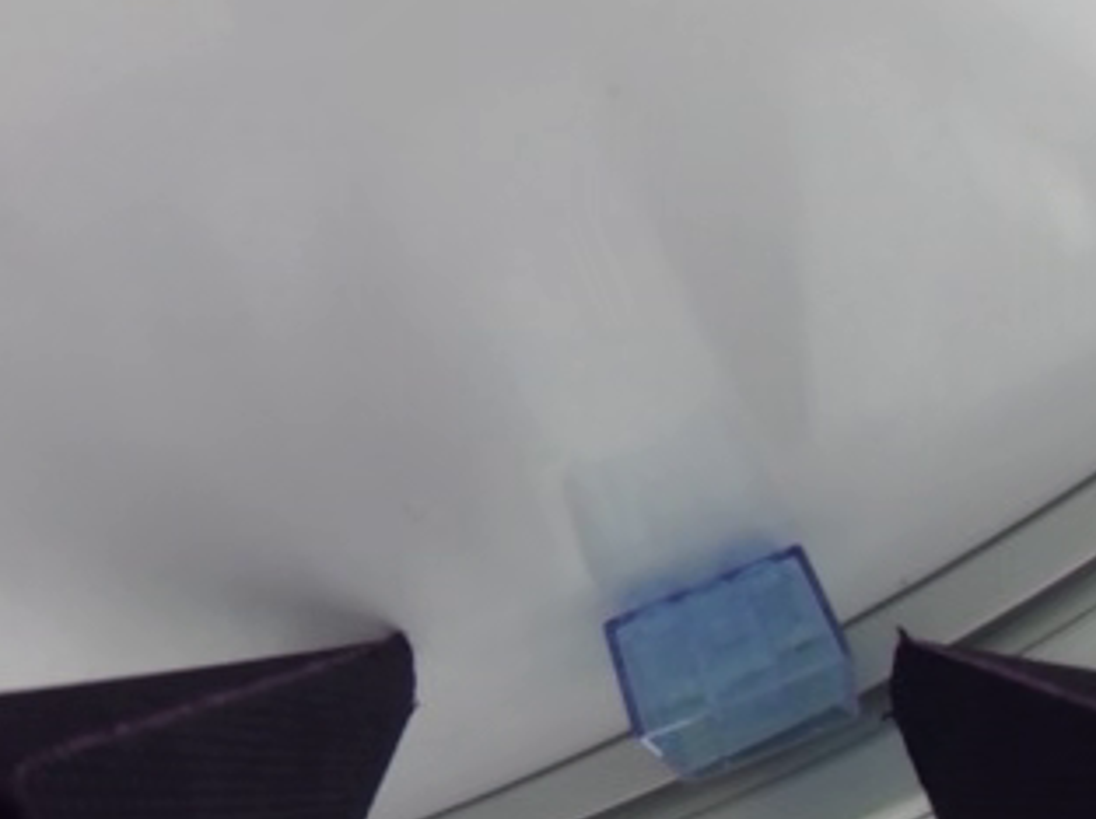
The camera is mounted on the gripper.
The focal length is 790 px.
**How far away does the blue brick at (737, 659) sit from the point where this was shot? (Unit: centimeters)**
around 10.9 cm

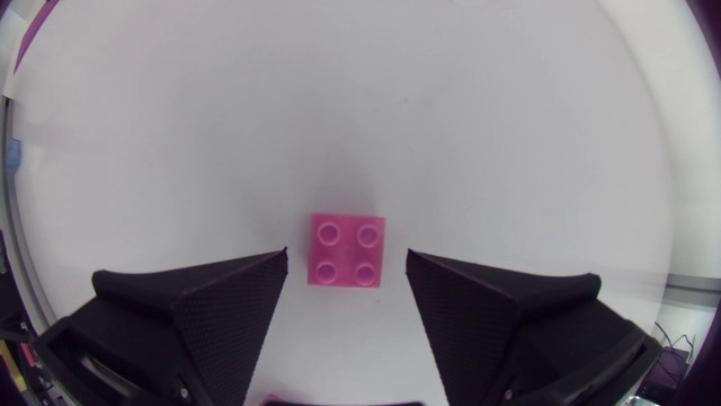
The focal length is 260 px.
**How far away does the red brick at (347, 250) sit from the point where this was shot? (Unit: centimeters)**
around 10.3 cm

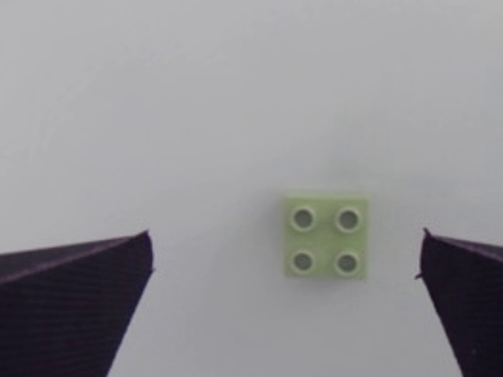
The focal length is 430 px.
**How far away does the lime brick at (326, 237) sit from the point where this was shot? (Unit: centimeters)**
around 15.2 cm

